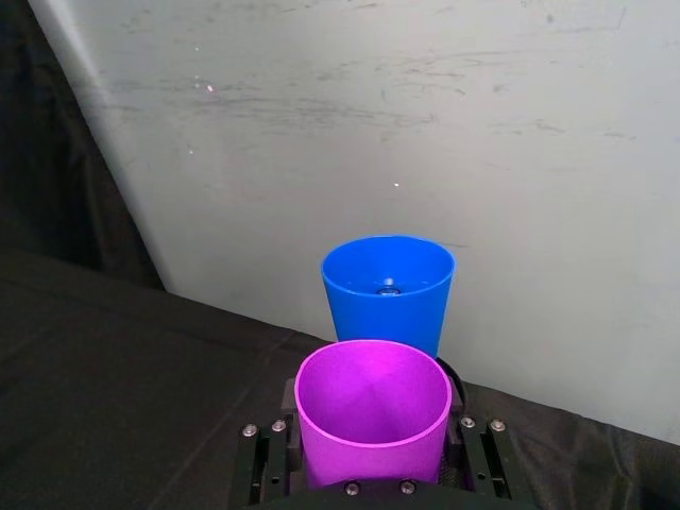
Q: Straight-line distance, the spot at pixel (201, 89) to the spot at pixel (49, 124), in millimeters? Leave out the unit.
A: 292
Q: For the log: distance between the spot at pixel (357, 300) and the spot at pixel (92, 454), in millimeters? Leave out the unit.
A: 289
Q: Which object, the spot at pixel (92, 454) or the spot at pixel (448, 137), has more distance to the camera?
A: spot at pixel (448, 137)
